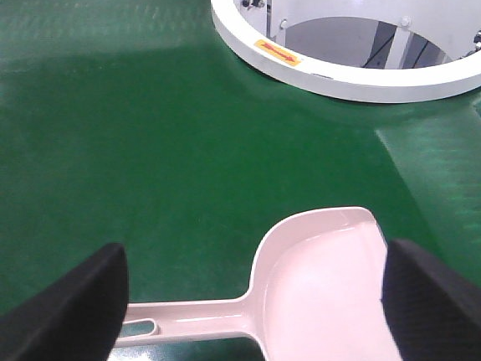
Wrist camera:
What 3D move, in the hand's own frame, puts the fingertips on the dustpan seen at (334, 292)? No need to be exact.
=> It's 3 inches right, 8 inches down and 9 inches forward in the gripper's frame.
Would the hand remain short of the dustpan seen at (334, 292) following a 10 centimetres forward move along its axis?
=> yes
